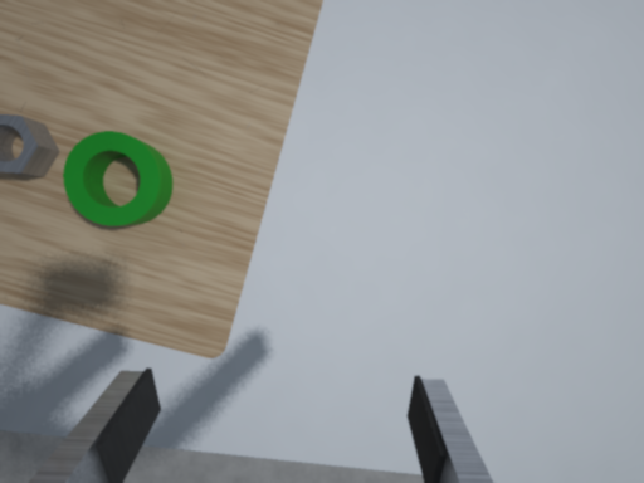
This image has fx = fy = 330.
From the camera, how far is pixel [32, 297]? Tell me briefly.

20.9 centimetres from the camera.

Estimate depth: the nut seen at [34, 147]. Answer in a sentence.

It's 18.7 centimetres away.

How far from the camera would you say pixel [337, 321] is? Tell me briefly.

22.0 centimetres, roughly.

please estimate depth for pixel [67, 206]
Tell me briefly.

Maybe 20.7 centimetres.

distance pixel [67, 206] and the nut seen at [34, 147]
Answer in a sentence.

I'd say 3.7 centimetres.

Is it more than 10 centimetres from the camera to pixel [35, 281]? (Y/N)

Y

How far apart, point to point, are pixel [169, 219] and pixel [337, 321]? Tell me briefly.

Straight line: 12.7 centimetres.

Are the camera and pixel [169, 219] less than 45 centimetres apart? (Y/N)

Y

